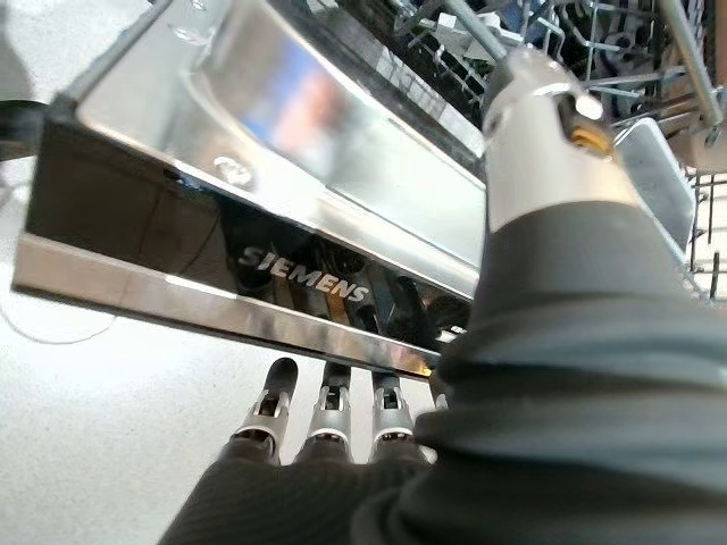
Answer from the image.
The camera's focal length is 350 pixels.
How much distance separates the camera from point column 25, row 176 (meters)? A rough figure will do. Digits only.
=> 0.38
